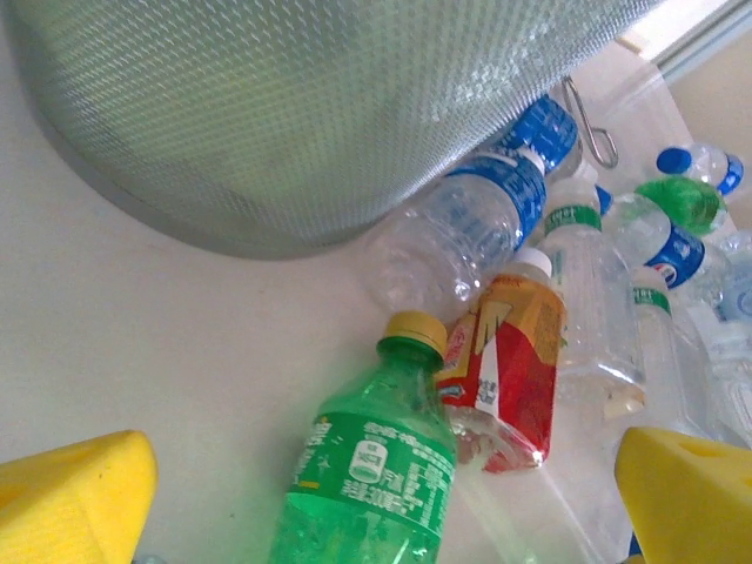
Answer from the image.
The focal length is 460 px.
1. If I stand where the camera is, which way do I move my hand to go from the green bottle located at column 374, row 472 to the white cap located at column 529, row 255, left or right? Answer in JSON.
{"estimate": "right"}
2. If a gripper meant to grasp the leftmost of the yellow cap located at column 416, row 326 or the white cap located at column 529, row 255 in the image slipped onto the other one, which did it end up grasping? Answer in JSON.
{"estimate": "the white cap"}
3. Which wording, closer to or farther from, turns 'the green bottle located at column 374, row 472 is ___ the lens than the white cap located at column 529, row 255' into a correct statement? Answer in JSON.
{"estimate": "closer to"}
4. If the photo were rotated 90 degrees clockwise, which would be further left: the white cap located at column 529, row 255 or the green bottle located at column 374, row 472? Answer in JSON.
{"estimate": "the green bottle"}
